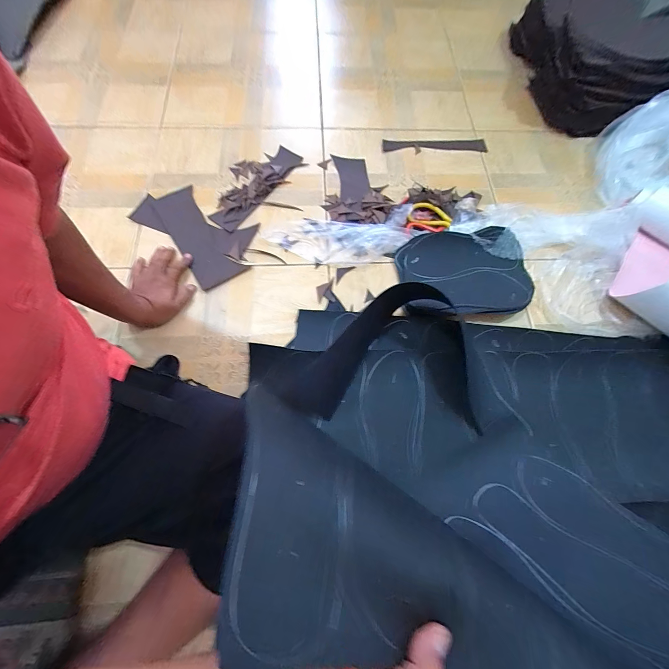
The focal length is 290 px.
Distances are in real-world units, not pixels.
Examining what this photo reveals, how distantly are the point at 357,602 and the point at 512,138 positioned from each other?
38.95 inches

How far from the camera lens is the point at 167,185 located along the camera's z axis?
2.177ft

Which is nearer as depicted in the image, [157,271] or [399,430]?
[399,430]

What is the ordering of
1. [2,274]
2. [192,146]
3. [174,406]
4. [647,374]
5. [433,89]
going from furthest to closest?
[433,89], [192,146], [647,374], [174,406], [2,274]

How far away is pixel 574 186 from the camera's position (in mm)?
691

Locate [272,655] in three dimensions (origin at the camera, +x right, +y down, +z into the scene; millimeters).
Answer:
(-33, 169, 154)

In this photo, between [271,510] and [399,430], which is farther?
[399,430]

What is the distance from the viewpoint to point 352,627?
18.1cm

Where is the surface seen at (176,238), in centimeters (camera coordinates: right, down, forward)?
(-33.3, -20.2, 61.7)

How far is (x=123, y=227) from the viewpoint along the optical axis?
0.622 metres

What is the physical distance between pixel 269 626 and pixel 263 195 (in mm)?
701

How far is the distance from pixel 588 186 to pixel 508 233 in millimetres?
274

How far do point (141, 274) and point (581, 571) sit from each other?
81.1 centimetres

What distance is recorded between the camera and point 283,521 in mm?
192

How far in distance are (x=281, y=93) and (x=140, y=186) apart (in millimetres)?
487

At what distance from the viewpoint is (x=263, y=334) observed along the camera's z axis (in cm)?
55.6

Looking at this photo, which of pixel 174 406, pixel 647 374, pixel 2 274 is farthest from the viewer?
pixel 647 374

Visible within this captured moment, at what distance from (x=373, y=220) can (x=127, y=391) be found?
1.785 feet

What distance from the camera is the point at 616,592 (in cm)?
33.3

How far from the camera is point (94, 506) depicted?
1.016 ft

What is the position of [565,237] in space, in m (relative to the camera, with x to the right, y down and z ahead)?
(0.494, -0.207, 0.624)

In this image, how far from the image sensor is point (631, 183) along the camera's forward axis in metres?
0.684

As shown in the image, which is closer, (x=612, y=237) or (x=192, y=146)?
(x=612, y=237)
